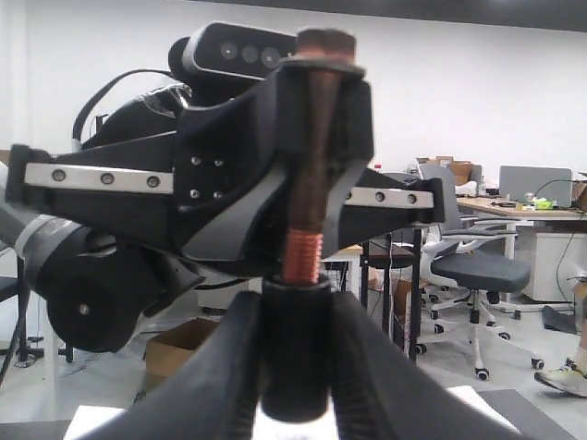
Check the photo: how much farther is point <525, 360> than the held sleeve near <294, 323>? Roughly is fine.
It's 244 centimetres farther away.
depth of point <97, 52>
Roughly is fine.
Somewhere near 405 centimetres.
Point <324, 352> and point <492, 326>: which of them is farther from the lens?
It would be point <492, 326>.
